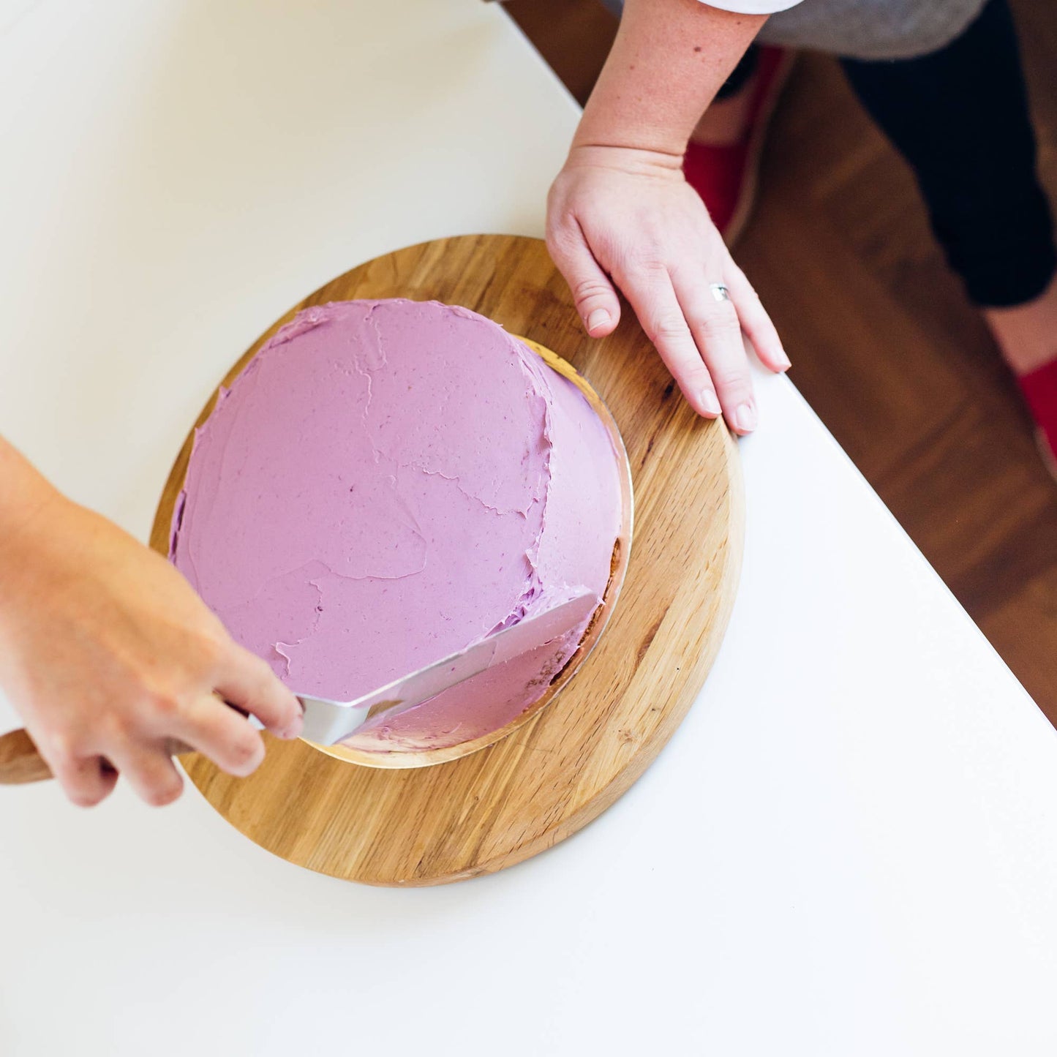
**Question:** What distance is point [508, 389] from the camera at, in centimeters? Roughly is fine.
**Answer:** 71 centimeters

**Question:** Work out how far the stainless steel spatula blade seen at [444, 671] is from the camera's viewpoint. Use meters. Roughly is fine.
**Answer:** 0.68 meters

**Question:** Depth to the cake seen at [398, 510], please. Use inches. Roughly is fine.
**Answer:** 28 inches

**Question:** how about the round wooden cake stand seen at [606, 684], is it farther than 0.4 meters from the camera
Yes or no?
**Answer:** yes

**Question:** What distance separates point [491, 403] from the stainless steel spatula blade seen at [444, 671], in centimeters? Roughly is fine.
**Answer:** 13 centimeters

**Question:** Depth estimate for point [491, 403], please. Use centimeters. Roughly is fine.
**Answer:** 71 centimeters

